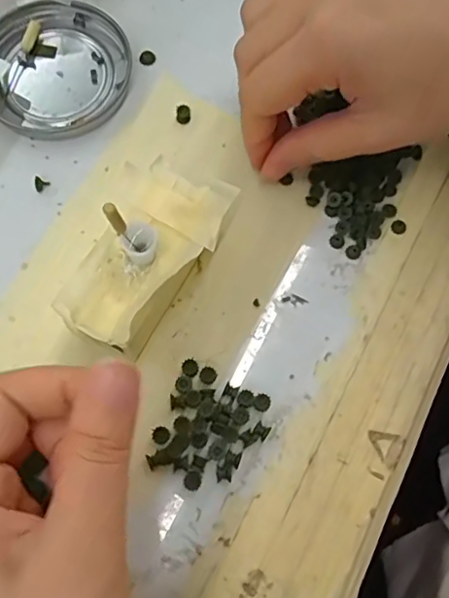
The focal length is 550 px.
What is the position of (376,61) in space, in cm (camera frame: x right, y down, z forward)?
(5.6, -8.7, 20.9)

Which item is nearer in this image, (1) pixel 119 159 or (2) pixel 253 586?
(2) pixel 253 586

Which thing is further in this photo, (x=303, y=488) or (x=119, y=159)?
(x=119, y=159)

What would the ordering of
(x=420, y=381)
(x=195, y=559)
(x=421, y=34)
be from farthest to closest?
(x=420, y=381) → (x=195, y=559) → (x=421, y=34)

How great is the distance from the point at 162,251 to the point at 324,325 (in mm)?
84

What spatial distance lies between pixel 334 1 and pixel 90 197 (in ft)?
0.45

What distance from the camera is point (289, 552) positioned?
22.7 centimetres

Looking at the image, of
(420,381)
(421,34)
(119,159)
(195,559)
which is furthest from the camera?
(119,159)

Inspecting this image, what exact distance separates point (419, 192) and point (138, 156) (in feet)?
0.46

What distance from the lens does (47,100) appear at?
287 mm

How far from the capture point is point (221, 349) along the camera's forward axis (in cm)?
25.2

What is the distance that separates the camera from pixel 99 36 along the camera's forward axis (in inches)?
11.90

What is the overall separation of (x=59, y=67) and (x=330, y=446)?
237 millimetres

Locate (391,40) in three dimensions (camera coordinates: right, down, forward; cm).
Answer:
(5.9, -9.2, 20.4)

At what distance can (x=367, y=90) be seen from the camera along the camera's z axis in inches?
8.58

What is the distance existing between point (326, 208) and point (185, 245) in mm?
82

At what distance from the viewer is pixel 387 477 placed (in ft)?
0.78

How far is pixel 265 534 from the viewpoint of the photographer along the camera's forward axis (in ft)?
0.75

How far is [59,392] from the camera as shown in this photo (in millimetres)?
174

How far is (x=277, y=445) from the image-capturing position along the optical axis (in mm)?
241

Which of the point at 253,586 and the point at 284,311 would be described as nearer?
the point at 253,586

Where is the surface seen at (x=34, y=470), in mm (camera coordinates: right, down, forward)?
(-66, 60, 185)

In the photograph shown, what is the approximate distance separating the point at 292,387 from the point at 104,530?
0.12 metres
